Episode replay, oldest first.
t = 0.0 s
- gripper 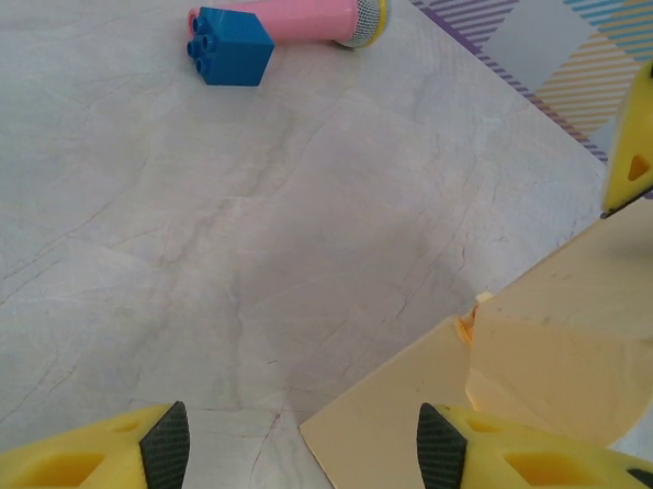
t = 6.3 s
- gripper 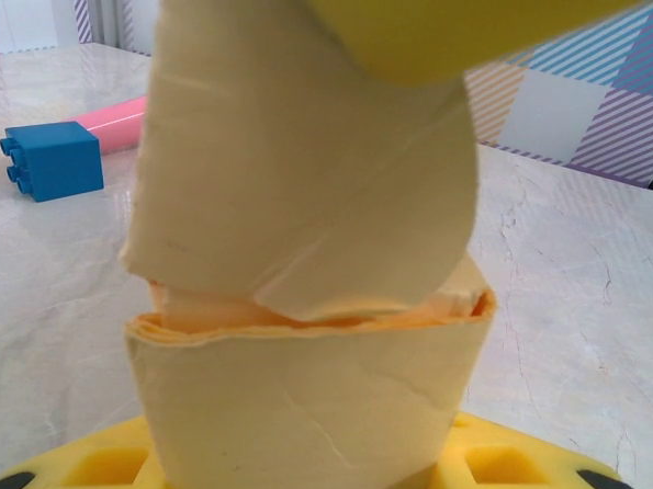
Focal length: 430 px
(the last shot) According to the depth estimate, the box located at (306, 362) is 0.049 meters from the camera.
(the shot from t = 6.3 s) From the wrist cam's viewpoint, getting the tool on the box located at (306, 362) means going up.
